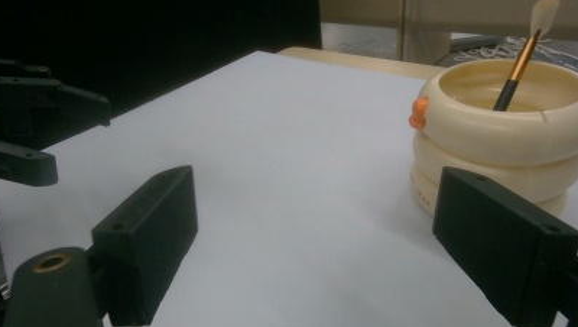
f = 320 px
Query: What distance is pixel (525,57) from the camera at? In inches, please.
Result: roughly 8.5 inches
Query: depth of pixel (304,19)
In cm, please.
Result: roughly 134.2 centimeters
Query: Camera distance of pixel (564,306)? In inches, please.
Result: roughly 2.6 inches
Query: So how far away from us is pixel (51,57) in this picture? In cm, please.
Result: roughly 93.2 centimeters
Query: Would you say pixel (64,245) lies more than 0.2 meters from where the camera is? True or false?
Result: true
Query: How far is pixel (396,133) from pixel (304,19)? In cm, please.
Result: roughly 115.4 centimeters
